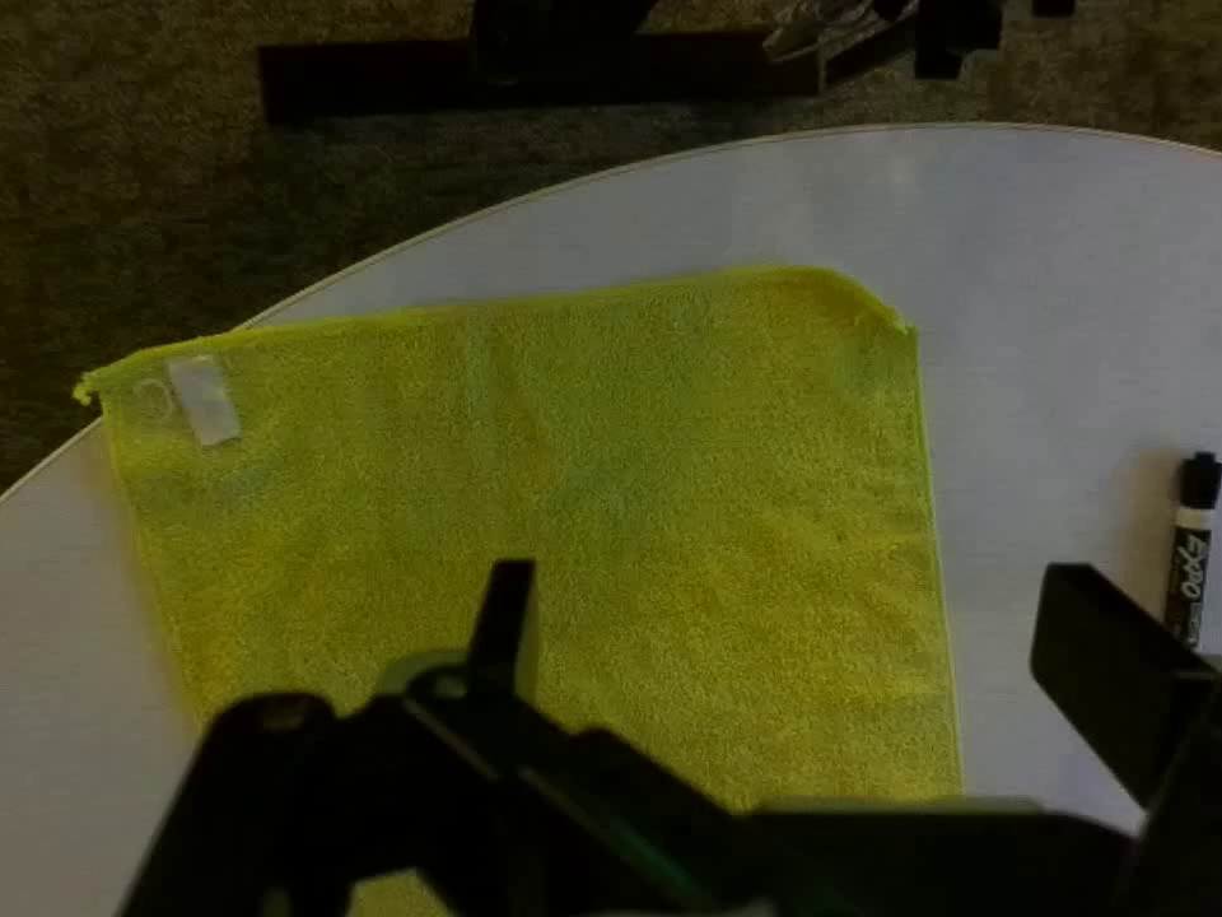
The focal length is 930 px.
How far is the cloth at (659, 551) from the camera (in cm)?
43.2
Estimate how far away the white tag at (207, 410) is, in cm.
39.7
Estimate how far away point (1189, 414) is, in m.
0.480
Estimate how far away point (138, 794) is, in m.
0.426
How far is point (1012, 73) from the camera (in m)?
1.086
